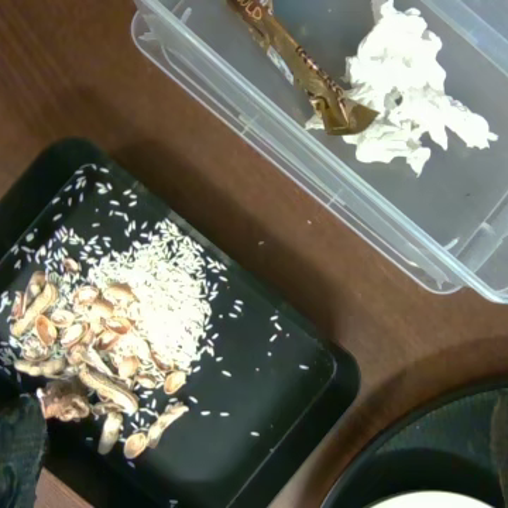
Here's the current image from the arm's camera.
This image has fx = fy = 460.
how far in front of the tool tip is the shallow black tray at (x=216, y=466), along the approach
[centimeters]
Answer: 16.8 centimeters
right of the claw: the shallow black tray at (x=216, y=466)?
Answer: no
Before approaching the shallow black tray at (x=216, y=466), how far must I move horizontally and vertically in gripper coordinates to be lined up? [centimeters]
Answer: 4.2 centimeters left / 22.1 centimeters down
